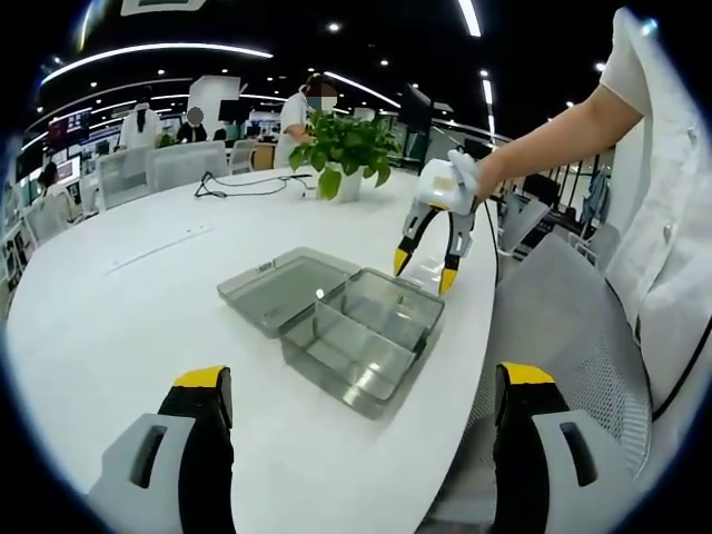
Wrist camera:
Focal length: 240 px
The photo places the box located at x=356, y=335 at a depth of 9 inches.
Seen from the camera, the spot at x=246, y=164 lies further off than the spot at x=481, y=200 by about 89 inches.
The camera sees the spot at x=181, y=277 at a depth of 11 inches.
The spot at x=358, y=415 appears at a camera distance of 7 inches.
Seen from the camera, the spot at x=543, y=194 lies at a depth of 100 inches.
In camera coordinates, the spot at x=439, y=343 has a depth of 11 inches.
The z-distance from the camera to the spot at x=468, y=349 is 10 inches.
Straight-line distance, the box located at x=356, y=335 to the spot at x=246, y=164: 122 inches.
